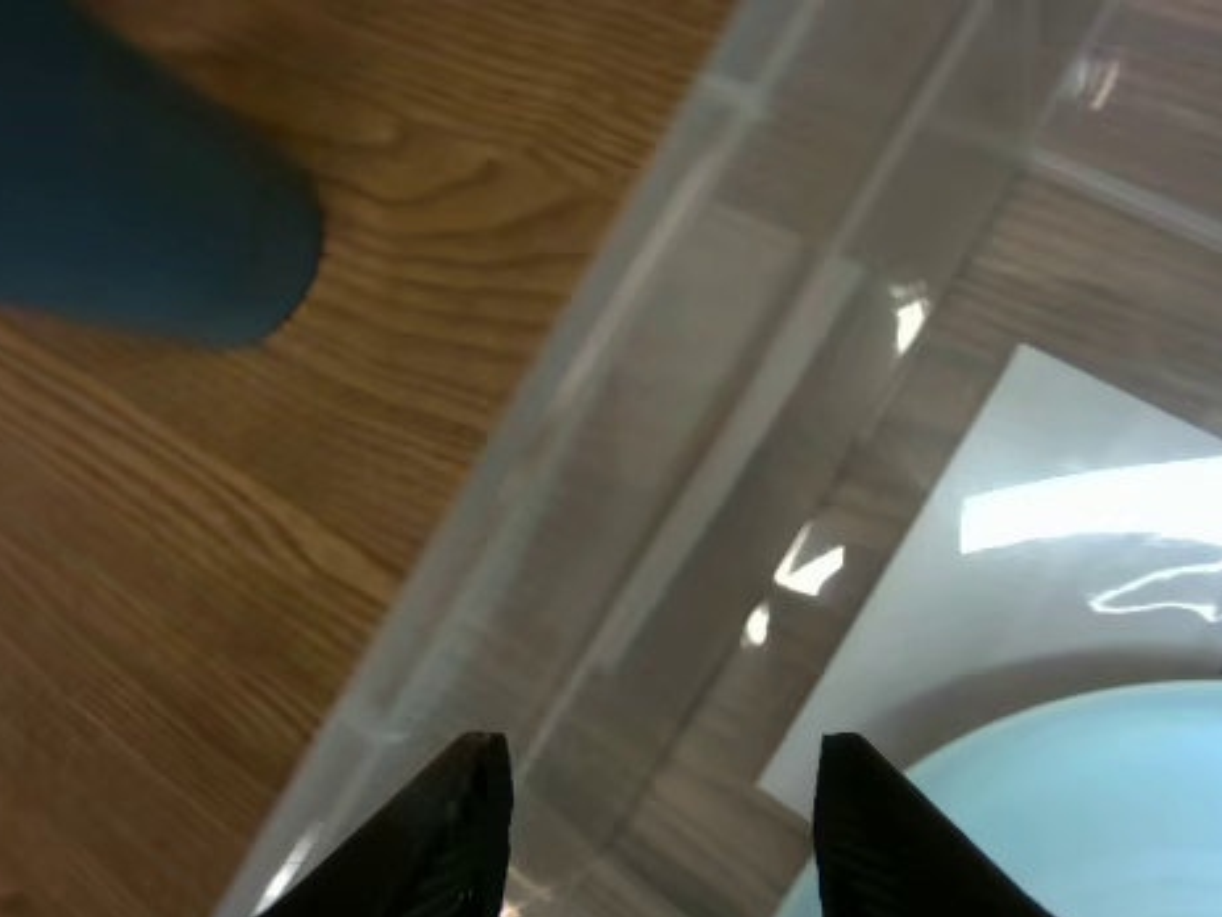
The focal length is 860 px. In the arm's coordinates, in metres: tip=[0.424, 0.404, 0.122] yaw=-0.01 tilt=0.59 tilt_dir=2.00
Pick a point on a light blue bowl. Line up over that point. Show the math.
Light blue bowl: at (1215, 815)
Spot straight below the gripper: (787, 658)
Offset right in the picture ≈ 0.087 m
Offset up in the picture ≈ -0.026 m
Picture right, in the arm's axes = (cos(yaw), sin(yaw)) = (cos(-0.01), sin(-0.01)) = (1.000, -0.010)
Picture up, in the arm's axes = (-sin(yaw), cos(yaw)) = (0.010, 1.000)
Move = offset right × picture right + offset up × picture up = 0.087 × (1.000, -0.010) + (-0.026) × (0.010, 1.000) = (0.087, -0.027) m
Goal = tip + move = (0.424, 0.404) + (0.087, -0.027) = (0.511, 0.377) m
Distance to move = √(0.087² + (-0.027)²) = 0.091 m
Lined up to begin with (within 0.02 m)? 0.091 ≥ 0.02, so no
